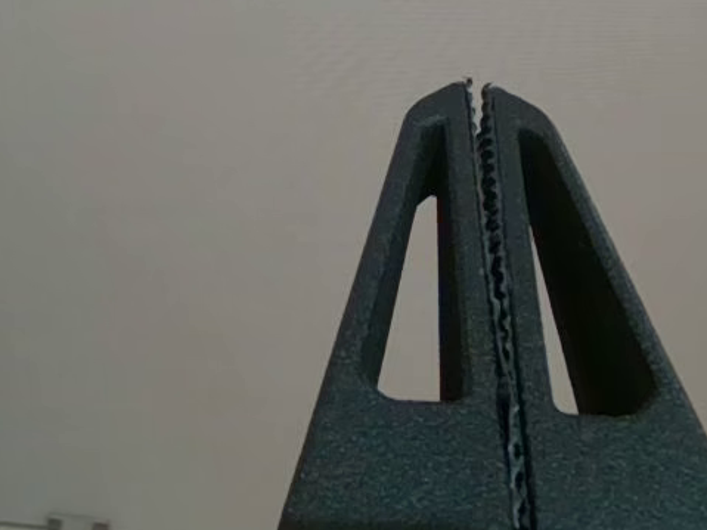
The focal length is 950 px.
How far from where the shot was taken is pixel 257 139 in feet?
1.856

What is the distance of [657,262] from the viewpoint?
0.610 metres

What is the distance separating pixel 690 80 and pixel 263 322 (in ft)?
1.081

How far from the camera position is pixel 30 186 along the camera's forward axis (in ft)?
1.976

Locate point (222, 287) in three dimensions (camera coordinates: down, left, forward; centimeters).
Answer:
(1.4, 8.9, 65.4)

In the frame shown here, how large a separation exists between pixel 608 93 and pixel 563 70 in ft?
0.102

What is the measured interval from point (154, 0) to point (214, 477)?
0.441 metres

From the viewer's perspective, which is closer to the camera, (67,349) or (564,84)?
(564,84)

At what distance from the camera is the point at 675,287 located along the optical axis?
62.5 centimetres

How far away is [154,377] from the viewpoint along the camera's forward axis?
724 millimetres

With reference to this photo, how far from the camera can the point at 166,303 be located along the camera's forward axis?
2.189 feet

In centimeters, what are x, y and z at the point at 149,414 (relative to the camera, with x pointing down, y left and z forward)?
(11.4, 15.8, 75.6)

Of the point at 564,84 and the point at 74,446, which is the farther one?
the point at 74,446

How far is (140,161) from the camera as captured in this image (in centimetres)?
58.3

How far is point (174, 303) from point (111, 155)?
129mm

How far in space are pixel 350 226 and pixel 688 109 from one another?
0.218 m

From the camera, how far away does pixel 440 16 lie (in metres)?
0.500

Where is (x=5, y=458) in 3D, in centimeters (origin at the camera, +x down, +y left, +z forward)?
(15.8, 28.7, 80.9)

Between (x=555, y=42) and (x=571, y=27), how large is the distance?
12 mm

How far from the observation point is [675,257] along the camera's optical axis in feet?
1.989
